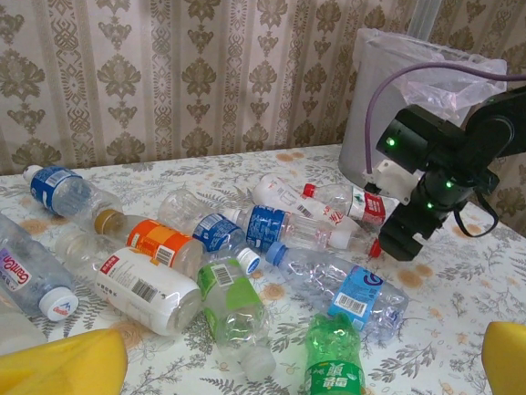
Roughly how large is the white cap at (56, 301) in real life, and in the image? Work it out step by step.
Physical size ~ 3.1 cm
Edges: (48, 292), (68, 315)
Size in the image = sqrt((68 - 48)**2 + (315 - 292)**2) = 30 px
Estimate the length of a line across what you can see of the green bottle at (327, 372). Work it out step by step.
Physical size ~ 5.4 cm
Edges: (306, 372), (362, 372)
Size in the image = 362 - 306 = 56 px
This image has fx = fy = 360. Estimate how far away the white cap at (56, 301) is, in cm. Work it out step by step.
Depth = focal length * physical size / size in the image = 360 * 3.1 / 30 = 37.2 cm
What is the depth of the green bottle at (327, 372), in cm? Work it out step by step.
Depth = focal length * physical size / size in the image = 360 * 5.4 / 56 = 34.7 cm
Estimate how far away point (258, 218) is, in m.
0.514
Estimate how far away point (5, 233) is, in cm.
41.5
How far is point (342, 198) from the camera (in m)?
0.634
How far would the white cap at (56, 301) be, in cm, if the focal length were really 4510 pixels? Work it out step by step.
Depth = focal length * physical size / size in the image = 4510 * 3.1 / 30 = 466.0 cm
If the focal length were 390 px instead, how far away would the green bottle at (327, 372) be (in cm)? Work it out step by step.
Depth = focal length * physical size / size in the image = 390 * 5.4 / 56 = 37.6 cm
